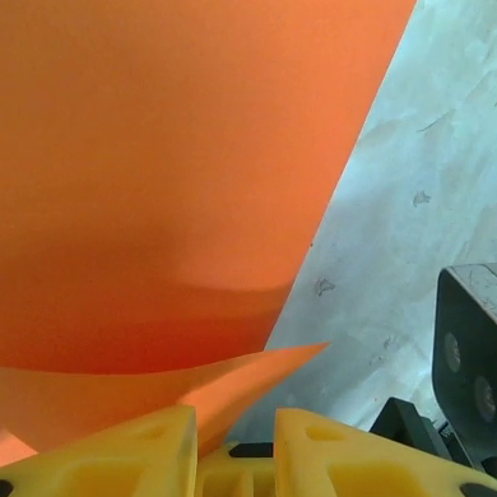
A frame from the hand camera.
Before approaching the sheet at (115, 167), how far must I move horizontally and vertically to be lined up? No need to be exact. left: 2 cm, up: 5 cm
Say the depth of the sheet at (115, 167). No need to be exact. 8 cm
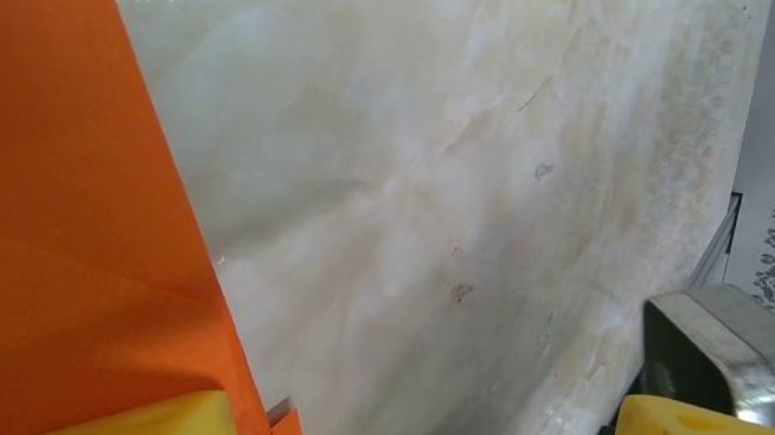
Before approaching the paper at (82, 188), how far must I move horizontally and vertically to be lined up? No need to be exact. left: 4 cm, up: 5 cm
Say the depth of the paper at (82, 188). No need to be exact. 7 cm
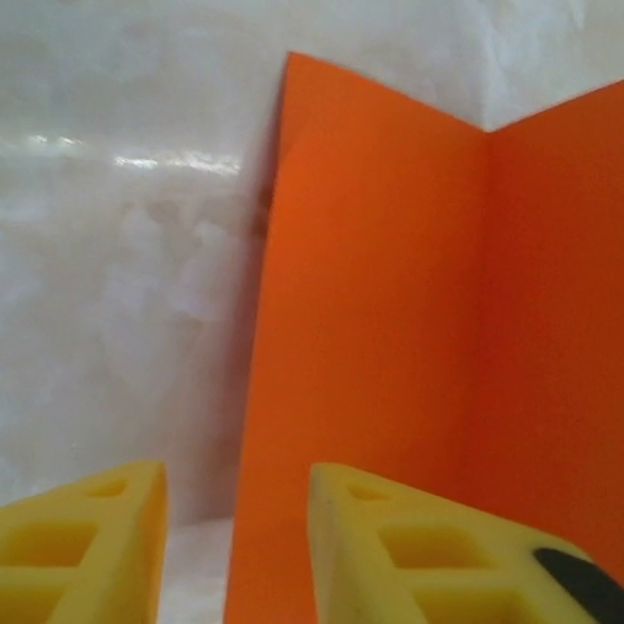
Say the depth of the paper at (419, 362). No need to be exact. 19 cm
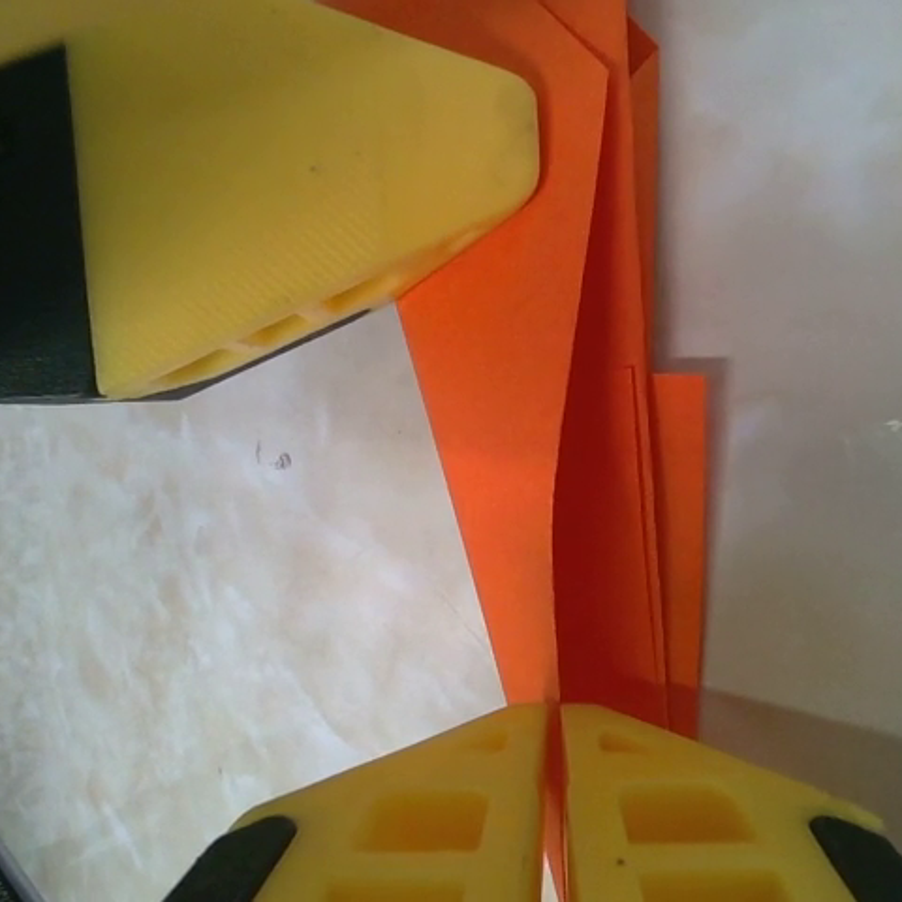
Say the depth of the orange paper at (515, 470). No need to be exact. 10 cm
